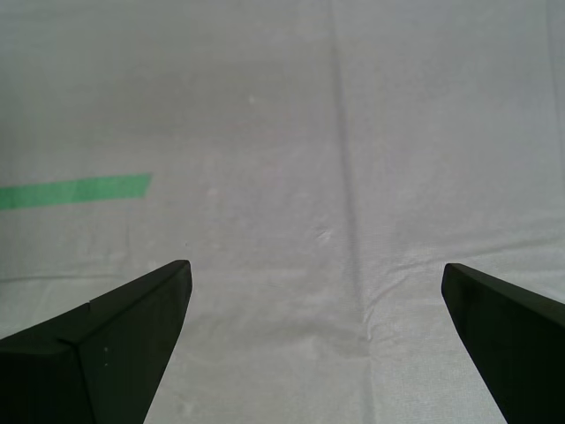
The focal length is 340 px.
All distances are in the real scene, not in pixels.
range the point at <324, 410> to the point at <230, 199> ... 7.4 in
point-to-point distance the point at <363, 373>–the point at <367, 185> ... 6.0 in
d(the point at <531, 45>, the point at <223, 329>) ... 13.4 in
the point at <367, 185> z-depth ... 10.9 in
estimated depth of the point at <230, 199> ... 11.0 in
